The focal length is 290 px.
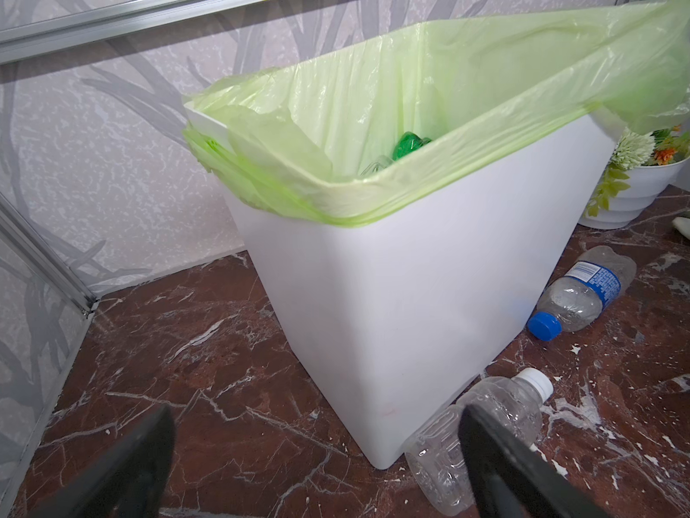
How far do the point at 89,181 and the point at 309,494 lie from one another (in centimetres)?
57.1

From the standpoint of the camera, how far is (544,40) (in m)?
0.261

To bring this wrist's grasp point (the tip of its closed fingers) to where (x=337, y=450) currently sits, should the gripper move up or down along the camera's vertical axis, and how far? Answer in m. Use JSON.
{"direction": "down", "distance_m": 0.149}

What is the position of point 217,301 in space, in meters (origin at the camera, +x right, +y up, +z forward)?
(-0.232, -0.072, 0.505)

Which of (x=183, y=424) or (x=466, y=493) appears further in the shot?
(x=183, y=424)

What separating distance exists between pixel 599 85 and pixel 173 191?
591 millimetres

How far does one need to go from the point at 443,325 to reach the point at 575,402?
0.253 m

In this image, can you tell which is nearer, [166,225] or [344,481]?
[344,481]

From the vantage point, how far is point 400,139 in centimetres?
38.6

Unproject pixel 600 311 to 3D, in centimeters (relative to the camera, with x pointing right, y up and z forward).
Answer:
(30.5, -5.9, 38.1)

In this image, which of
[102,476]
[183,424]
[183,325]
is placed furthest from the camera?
[183,325]

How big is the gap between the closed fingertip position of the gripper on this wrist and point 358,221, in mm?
64

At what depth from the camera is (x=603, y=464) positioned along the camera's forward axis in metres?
0.302

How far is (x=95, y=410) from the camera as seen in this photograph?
37.9 centimetres

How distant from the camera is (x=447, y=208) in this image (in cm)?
12.9

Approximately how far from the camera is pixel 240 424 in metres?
0.351

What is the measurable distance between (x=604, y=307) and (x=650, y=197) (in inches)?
8.58

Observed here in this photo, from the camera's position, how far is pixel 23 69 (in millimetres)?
366

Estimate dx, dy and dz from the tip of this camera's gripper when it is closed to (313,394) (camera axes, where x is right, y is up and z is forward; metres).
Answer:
(-0.032, -0.112, 0.277)

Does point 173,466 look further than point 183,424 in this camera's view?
No

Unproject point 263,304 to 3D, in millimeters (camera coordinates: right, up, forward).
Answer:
(-142, -73, 487)

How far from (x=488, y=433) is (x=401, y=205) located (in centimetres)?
7.0

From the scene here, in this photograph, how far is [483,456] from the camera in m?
0.086

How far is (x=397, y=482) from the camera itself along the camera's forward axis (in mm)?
300

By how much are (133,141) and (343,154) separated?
1.263 ft

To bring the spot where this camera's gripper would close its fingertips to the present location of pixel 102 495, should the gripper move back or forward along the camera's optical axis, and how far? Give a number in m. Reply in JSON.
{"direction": "back", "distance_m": 0.034}

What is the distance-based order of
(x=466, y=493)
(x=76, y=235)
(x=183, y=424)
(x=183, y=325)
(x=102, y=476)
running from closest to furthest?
(x=102, y=476)
(x=466, y=493)
(x=183, y=424)
(x=183, y=325)
(x=76, y=235)
